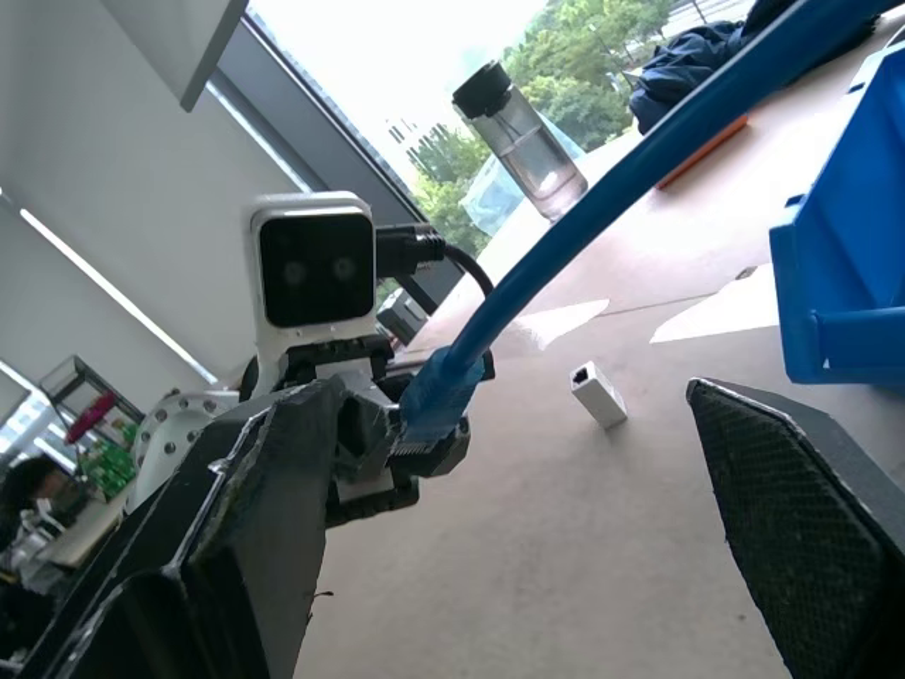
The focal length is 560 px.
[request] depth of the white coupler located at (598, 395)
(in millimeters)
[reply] ~310 millimeters
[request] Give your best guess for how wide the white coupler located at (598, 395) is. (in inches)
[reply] ~0.8 inches
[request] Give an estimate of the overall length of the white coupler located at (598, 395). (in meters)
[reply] ~0.040 meters
